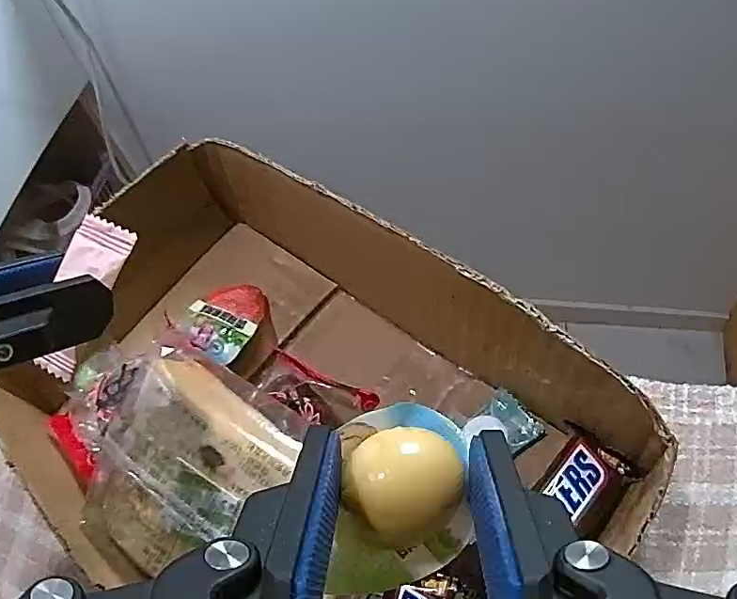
Q: What distance is the point at (472, 415) from the camera at?
[A] 4.9 inches
[B] 1.4 inches
[C] 2.6 inches
[D] 9.2 inches
A: D
Q: Taking depth into account, what's the distance between the point at (186, 396) and the point at (265, 242)?
[A] 2.5 inches
[B] 5.0 inches
A: B
Q: I want to know how far the point at (270, 545) is from the camera.
[A] 1.9 inches
[B] 10.9 inches
[C] 3.4 inches
[D] 6.0 inches
A: C
